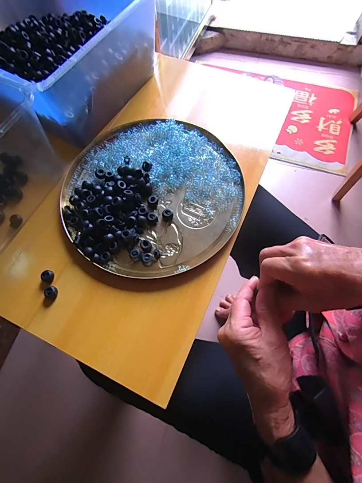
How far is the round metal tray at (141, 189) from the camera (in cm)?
41.0
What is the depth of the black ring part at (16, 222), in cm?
40.7
